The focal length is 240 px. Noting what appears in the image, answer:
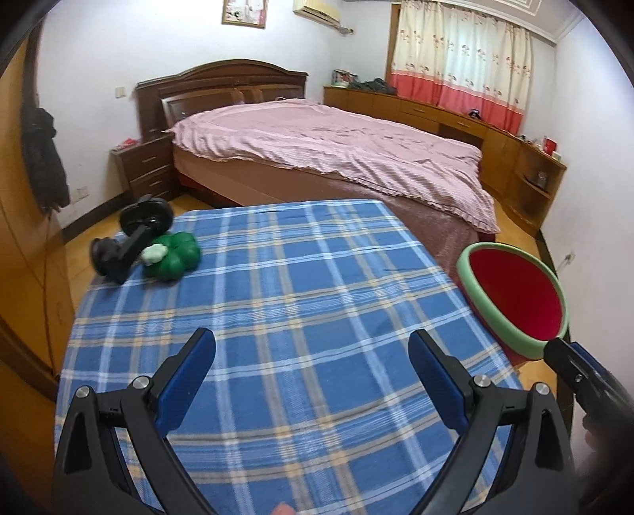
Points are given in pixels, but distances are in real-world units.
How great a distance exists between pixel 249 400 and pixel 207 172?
4.648ft

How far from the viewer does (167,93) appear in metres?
1.354

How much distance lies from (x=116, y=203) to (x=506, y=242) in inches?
125.18

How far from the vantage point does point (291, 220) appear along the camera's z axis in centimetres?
42.6

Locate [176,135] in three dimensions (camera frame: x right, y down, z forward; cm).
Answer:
(-98.6, -91.0, 137.0)

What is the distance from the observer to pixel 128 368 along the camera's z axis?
0.632ft

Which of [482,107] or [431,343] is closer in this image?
[431,343]

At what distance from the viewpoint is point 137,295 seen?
0.271 m

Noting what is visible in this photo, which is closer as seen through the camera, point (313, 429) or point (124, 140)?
point (313, 429)

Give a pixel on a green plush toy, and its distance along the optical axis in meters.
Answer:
[174, 257], 0.295 meters

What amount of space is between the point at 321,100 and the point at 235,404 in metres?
3.780

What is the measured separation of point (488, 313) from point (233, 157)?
4.034 feet

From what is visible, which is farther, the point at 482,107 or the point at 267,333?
the point at 482,107

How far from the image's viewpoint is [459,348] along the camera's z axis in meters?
0.239

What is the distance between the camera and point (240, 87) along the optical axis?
1852 mm

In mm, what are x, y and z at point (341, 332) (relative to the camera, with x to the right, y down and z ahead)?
(30, 77, 259)

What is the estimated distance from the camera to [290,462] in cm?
15.1

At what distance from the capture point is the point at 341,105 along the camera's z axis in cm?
291.9
